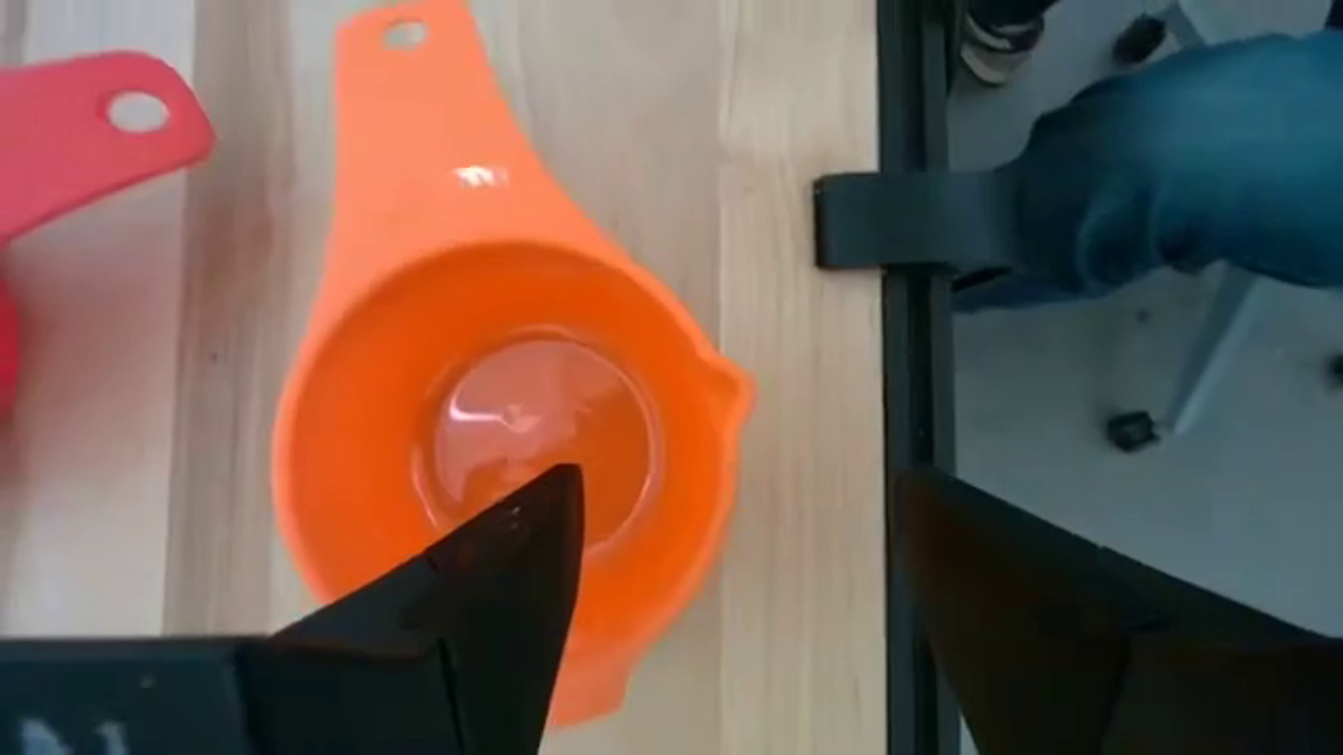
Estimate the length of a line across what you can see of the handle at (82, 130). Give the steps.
Real size ≈ 2.8 cm
Edges: (54, 63), (109, 192)
Size in pixels = √((109 − 54)² + (192 − 63)²) = 140 px
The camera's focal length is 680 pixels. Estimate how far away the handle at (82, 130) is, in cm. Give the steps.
Depth = focal length × real size / size in pixels = 680 × 2.8 / 140 = 13.6 cm
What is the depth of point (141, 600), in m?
0.17
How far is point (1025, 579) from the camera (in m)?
0.07
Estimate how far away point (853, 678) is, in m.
0.18
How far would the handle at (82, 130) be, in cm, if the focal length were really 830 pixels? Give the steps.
Depth = focal length × real size / size in pixels = 830 × 2.8 / 140 = 16.6 cm
